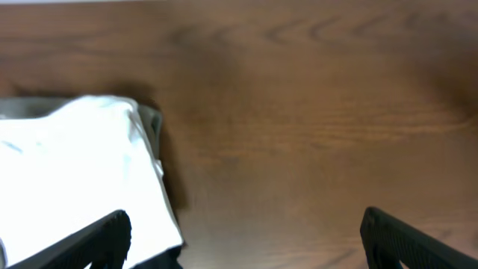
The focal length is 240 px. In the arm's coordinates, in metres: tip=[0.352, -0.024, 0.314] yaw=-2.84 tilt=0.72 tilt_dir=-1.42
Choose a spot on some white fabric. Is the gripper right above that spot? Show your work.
White fabric: pixel (82, 171)
Going straight down, the gripper lands at: (215, 203)
Offset right in the picture ≈ -0.155 m
Offset up in the picture ≈ 0.036 m
Picture right, in the arm's axes = (cos(yaw), sin(yaw)) = (cos(-2.84), sin(-2.84)) = (-0.955, -0.297)
Picture up, in the arm's axes = (-sin(yaw), cos(yaw)) = (0.297, -0.955)
Move = offset right × picture right + offset up × picture up = -0.155 × (-0.955, -0.297) + 0.036 × (0.297, -0.955) = (0.159, 0.012) m
Target = tip + move = (0.352, -0.024) + (0.159, 0.012) = (0.511, -0.012) m
Distance to move = √(0.159² + 0.012²) = 0.159 m
Lined up (within 0.02 m)? 0.159 ≥ 0.02, so no
